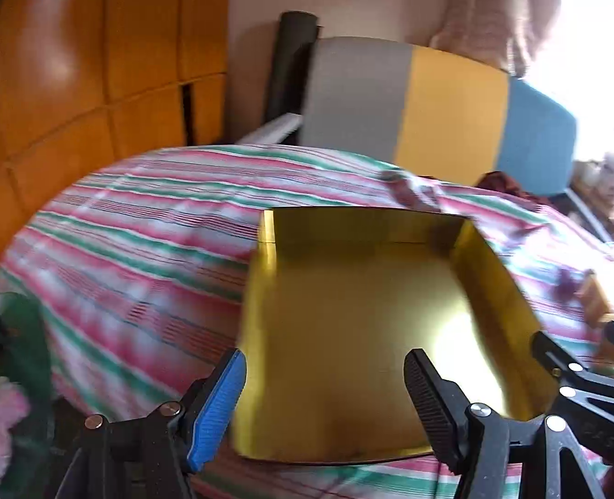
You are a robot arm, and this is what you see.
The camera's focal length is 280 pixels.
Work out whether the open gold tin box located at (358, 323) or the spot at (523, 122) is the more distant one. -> the spot at (523, 122)
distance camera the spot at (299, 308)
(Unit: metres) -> 0.28 metres
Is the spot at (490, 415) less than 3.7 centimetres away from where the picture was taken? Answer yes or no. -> no
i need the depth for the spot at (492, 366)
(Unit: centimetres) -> 22 centimetres
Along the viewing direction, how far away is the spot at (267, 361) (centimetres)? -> 23 centimetres
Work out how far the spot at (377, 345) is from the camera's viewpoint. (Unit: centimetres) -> 25 centimetres
